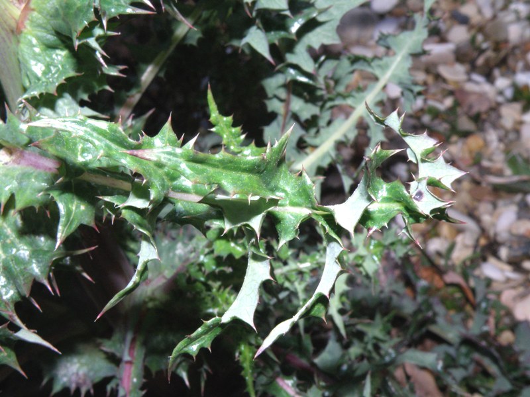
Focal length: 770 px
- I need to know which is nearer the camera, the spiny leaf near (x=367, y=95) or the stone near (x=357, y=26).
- The spiny leaf, by the look of it.
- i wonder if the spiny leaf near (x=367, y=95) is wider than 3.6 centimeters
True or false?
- True
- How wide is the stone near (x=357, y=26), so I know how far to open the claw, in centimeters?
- 2.9 centimeters, roughly.
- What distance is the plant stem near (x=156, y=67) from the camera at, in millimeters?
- The plant stem near (x=156, y=67) sits about 392 millimeters away.
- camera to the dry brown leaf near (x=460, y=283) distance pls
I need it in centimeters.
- 50.8 centimeters.
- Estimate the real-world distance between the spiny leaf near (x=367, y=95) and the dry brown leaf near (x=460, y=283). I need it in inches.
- I get 6.2 inches.
